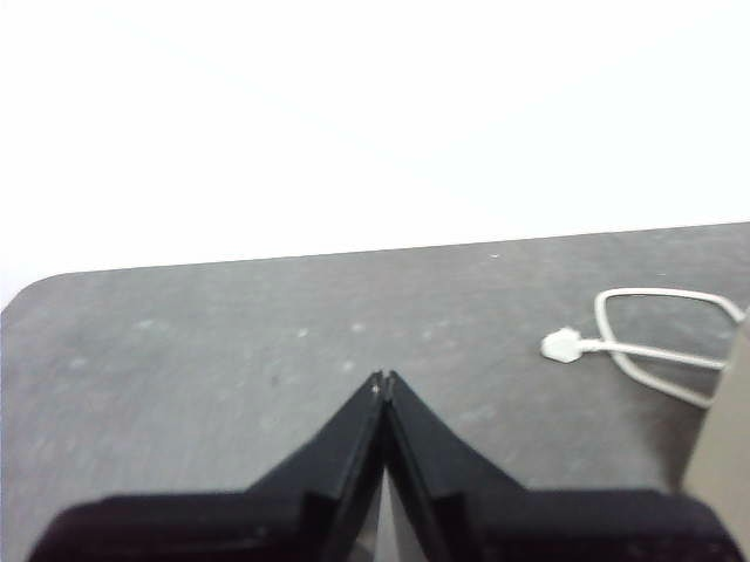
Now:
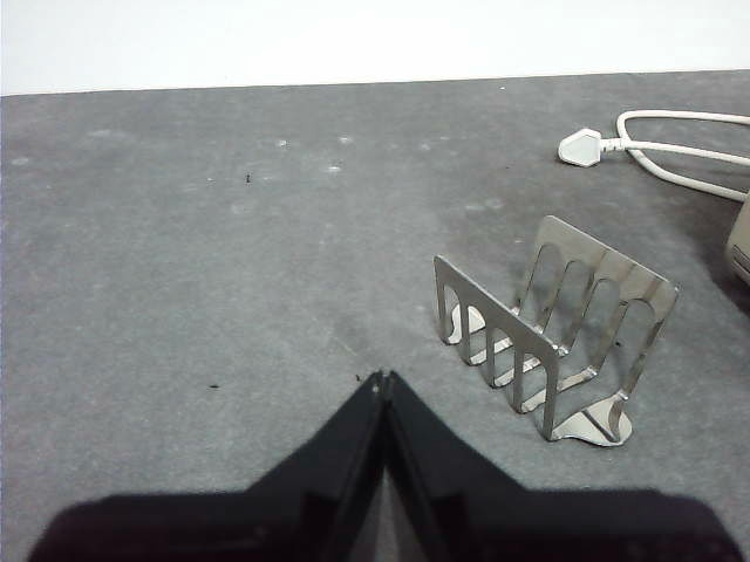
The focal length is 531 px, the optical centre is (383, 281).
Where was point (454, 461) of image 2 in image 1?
on the gripper
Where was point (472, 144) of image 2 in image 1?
[468, 332]
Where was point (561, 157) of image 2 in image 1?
[545, 352]
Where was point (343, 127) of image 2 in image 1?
[355, 310]
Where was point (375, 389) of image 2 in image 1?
on the gripper
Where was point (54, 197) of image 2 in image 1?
[110, 409]
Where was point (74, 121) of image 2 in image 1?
[121, 308]
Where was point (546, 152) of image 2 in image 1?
[532, 342]
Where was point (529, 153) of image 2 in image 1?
[517, 344]
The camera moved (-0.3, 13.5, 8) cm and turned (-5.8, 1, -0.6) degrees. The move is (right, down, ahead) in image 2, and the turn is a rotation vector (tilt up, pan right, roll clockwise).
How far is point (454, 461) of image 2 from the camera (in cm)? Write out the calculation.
Match in image 1: it moves with the camera, so can't triangulate
Depth ≈ 8.7 cm
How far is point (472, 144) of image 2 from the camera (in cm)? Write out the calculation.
Match in image 1: (468, 332)
Lens distortion: small
With the camera's turn undone = (468, 332) rotated by (5.8, -1, 0.6) degrees = (458, 279)
Shift in y = 279 − 144 = 135 px
Pixels from centre = 279 − 281 = -2 px
Depth = (focal length × move down − pixels from centre × move ahead) / shift = (531 × 13.5 − (-2) × 8) / 135 = (7168.5 − (-16)) / 135 = 7184.5 / 135 = 53.2 cm
